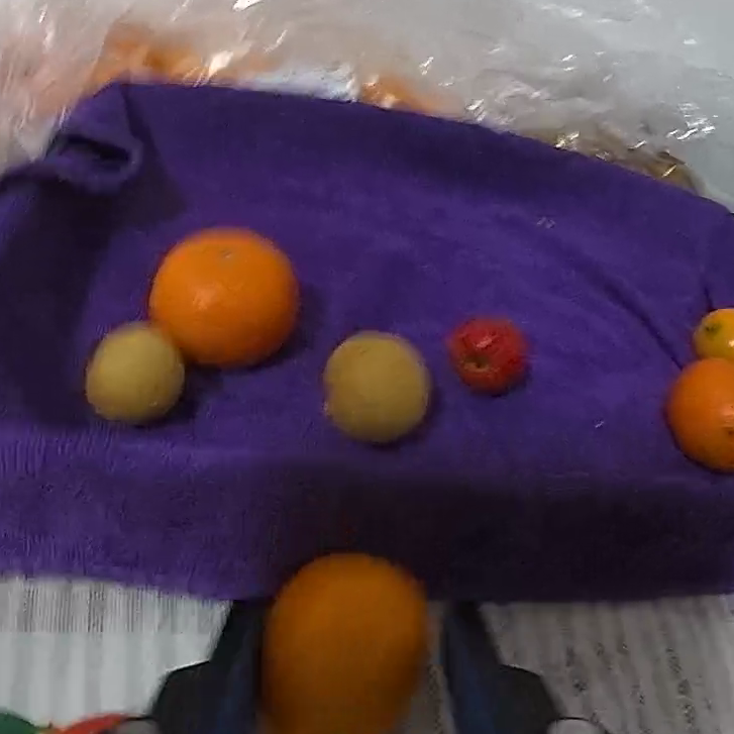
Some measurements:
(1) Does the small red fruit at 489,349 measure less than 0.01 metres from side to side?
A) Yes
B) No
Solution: B
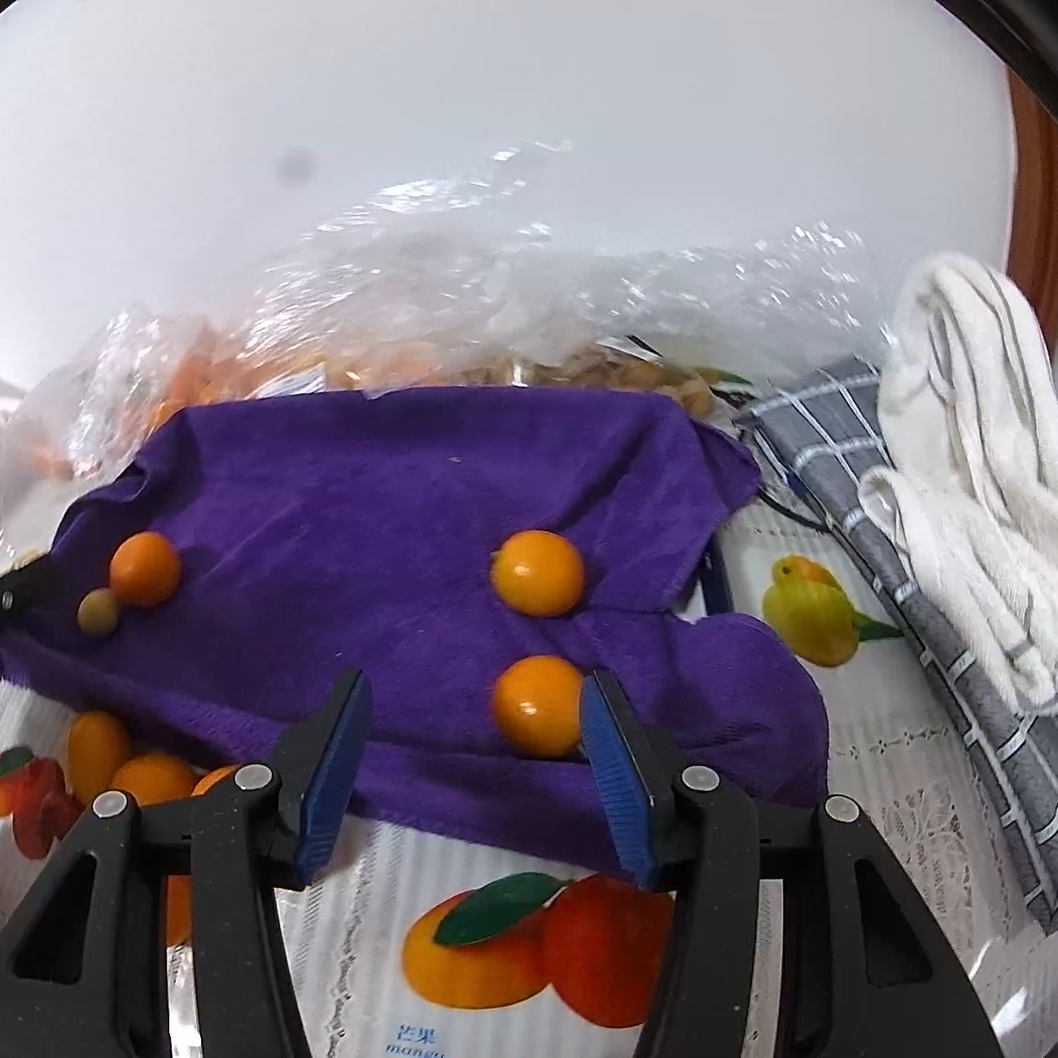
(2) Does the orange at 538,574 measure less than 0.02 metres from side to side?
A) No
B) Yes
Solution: A
